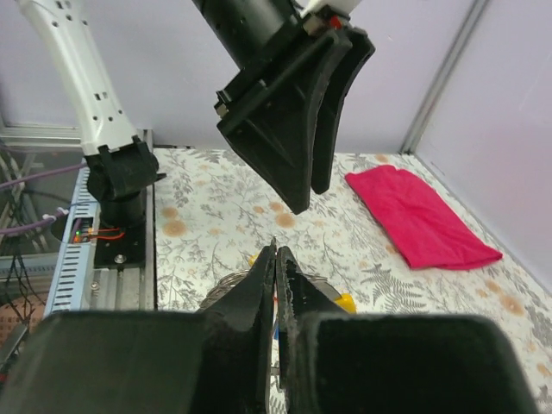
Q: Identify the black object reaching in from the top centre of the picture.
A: It is a robot gripper with black fingers.
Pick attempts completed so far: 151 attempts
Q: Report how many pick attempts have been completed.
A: 151 pick attempts have been completed.
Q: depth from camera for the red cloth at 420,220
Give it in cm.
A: 70
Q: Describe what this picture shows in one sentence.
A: A robot's wrist camera looks past its dark gripper at a table with a speckled, leaf-patterned surface, where a red cloth lies and other robot arm parts are visible.
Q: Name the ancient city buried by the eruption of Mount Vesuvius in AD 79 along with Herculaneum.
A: Pompeii
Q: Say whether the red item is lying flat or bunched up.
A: Lying flat
